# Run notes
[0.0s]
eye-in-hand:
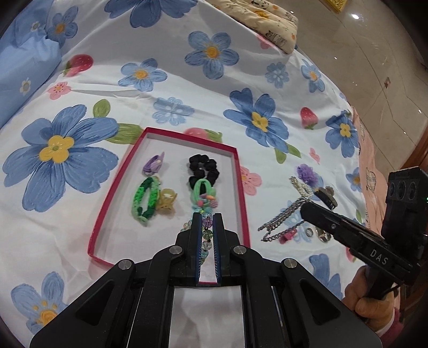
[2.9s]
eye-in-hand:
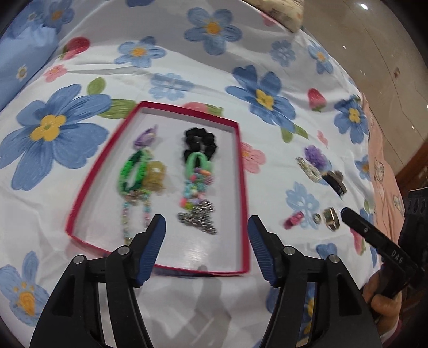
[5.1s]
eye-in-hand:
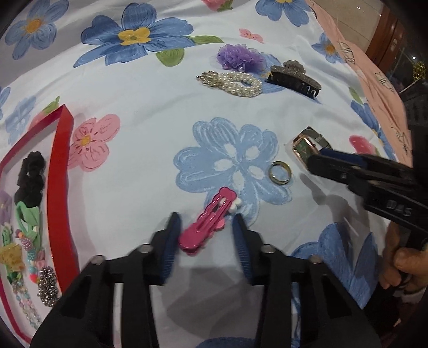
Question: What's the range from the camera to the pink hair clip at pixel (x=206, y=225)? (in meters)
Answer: It's 0.114 meters away.

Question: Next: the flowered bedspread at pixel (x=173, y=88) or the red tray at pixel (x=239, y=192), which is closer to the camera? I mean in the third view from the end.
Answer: That's the red tray.

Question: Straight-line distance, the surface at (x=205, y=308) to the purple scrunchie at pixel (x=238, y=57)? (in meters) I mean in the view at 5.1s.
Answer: Roughly 0.314 meters in a straight line.

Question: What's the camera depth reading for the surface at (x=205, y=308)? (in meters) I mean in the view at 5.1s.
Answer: 0.089 meters or so.

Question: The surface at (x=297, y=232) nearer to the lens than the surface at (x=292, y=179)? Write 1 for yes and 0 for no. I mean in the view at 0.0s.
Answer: 1

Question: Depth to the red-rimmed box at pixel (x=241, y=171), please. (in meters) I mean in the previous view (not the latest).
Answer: Approximately 0.256 meters.

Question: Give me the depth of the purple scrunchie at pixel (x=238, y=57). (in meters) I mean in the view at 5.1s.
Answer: It's about 0.213 meters away.

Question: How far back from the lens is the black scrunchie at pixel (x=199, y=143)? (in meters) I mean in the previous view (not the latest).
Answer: The camera is 0.270 meters from the black scrunchie at pixel (x=199, y=143).

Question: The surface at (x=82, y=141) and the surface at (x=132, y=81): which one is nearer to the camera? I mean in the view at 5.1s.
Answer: The surface at (x=82, y=141) is closest.

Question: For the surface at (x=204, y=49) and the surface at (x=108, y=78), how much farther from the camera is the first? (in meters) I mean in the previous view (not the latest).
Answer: 0.077 meters farther.

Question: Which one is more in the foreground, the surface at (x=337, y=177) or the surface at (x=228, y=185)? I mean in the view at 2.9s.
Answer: The surface at (x=228, y=185), it seems.

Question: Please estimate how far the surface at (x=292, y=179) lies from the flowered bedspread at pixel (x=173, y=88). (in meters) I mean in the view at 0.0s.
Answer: Around 0.435 meters, point to point.

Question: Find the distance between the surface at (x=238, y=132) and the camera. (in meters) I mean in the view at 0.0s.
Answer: Roughly 0.451 meters.

